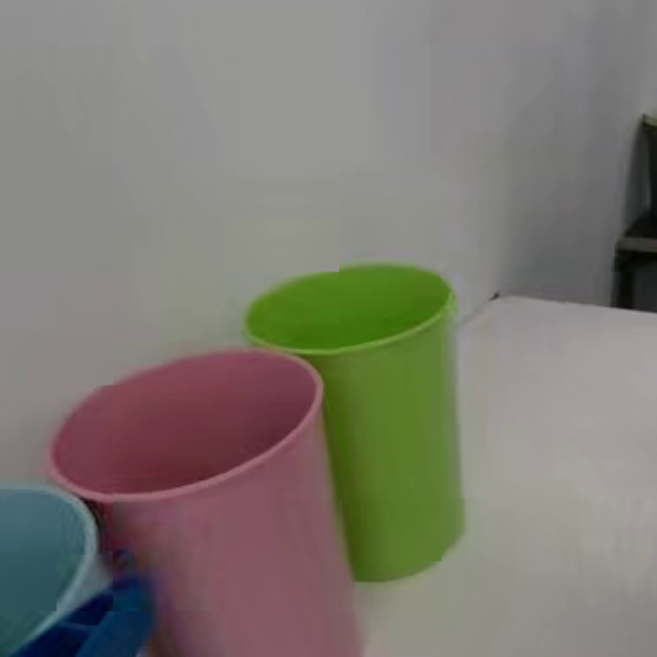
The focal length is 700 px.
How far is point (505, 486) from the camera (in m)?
0.662
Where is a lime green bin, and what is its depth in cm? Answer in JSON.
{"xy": [384, 355], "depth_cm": 47.0}
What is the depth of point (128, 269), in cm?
52.7
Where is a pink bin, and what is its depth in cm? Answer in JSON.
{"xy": [228, 493], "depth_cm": 35.7}
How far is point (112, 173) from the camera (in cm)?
50.1
